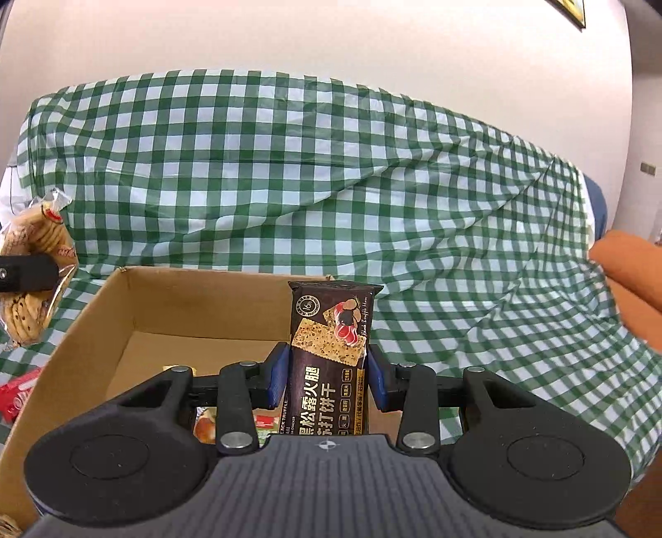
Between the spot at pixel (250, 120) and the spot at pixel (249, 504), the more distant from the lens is the spot at pixel (250, 120).
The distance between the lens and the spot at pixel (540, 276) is 78.2 centimeters.
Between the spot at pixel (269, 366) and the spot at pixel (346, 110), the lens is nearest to the spot at pixel (269, 366).
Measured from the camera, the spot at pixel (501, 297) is 68.4 centimeters away.
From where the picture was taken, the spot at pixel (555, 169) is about 79.8 centimeters away.
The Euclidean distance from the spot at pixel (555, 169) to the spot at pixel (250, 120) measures 96.8 centimeters.
